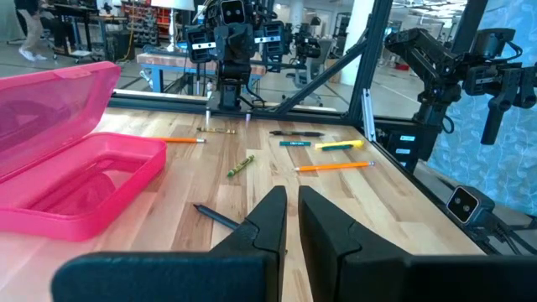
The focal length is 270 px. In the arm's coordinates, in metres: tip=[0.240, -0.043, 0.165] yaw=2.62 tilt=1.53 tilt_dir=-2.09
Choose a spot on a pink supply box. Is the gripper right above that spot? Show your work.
Pink supply box: at (75, 173)
Going straight down, the gripper lands: below the image
Gap right in the image ≈ -0.294 m
Gap up in the image ≈ 0.272 m
Image right, in the arm's axes = (cos(yaw), sin(yaw)) = (cos(2.62), sin(2.62)) = (-0.867, 0.498)
Image up, in the arm's axes = (-sin(yaw), cos(yaw)) = (-0.498, -0.867)
Move = gap right × image right + gap up × image up = -0.294 × (-0.867, 0.498) + 0.272 × (-0.498, -0.867) = (0.119, -0.382) m
New position = tip + move = (0.240, -0.043) + (0.119, -0.382) = (0.359, -0.425) m
Distance to move = √(0.119² + (-0.382)²) = 0.400 m
Lined up (within 0.02 m)? 0.400 ≥ 0.02, so no
